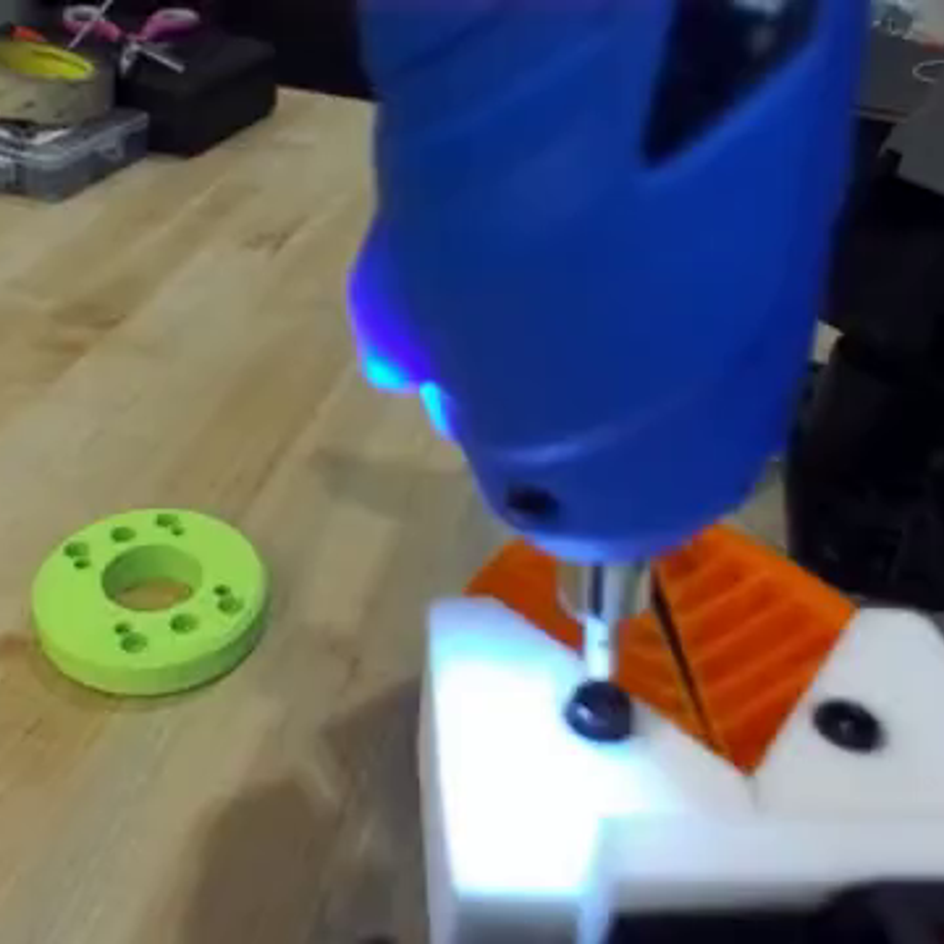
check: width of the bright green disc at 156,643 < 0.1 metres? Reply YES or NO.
YES
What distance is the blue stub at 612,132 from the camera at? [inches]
From the viewpoint of this photo, the blue stub at 612,132 is 2.9 inches away.
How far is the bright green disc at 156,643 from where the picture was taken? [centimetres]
The z-distance from the camera to the bright green disc at 156,643 is 34.2 centimetres.
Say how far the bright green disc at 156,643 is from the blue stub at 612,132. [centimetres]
The vector from the bright green disc at 156,643 to the blue stub at 612,132 has a length of 30.0 centimetres.
